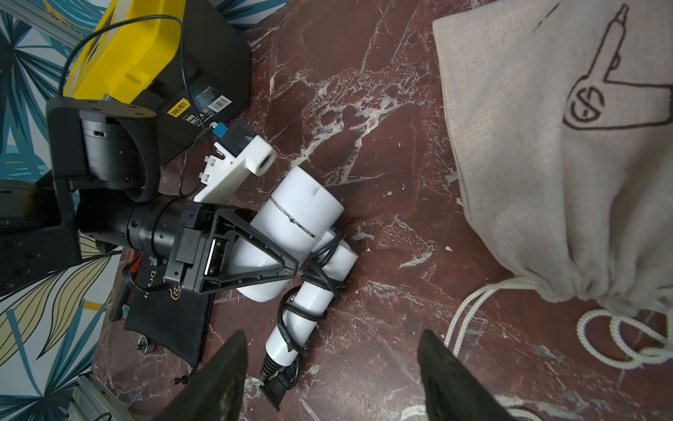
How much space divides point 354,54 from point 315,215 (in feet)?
0.755

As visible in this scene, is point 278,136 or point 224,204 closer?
point 224,204

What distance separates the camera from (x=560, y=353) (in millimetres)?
160

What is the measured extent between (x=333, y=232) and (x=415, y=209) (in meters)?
0.083

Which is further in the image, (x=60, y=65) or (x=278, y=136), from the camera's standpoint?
(x=60, y=65)

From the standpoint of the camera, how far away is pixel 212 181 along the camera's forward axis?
0.745 feet

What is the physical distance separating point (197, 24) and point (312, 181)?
320 millimetres

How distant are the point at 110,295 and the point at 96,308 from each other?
3.5cm

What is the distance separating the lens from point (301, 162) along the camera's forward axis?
327mm

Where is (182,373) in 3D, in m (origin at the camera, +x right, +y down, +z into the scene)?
(-0.231, 0.240, 0.366)

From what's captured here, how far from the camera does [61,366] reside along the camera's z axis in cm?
54.1

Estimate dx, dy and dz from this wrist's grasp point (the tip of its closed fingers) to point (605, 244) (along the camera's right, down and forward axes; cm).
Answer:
(13.3, -3.4, 2.0)

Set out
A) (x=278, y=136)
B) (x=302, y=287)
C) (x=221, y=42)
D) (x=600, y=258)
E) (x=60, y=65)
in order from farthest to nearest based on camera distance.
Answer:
(x=60, y=65), (x=221, y=42), (x=278, y=136), (x=302, y=287), (x=600, y=258)

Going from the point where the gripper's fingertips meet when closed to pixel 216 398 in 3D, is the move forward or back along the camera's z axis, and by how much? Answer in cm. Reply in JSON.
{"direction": "back", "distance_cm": 2.3}

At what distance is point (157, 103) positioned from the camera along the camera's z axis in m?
0.380

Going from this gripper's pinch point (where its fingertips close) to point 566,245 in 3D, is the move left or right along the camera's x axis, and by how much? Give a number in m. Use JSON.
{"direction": "right", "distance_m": 0.117}

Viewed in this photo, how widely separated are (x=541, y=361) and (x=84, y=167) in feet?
1.199

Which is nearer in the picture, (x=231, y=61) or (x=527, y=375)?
(x=527, y=375)

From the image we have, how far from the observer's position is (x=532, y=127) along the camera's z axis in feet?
0.425

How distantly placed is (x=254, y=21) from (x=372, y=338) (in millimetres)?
586

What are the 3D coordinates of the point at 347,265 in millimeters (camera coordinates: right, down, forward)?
(16, 53, 231)

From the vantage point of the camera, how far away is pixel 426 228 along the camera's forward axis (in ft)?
0.729

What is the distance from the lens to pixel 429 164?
23.4 cm

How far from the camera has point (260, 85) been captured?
1.391 ft

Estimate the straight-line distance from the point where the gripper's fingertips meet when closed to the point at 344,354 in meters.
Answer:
0.168

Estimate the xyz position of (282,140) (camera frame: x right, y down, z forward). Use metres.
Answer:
(-0.073, -0.094, 0.359)

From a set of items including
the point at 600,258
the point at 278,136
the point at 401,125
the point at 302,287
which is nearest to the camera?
the point at 600,258
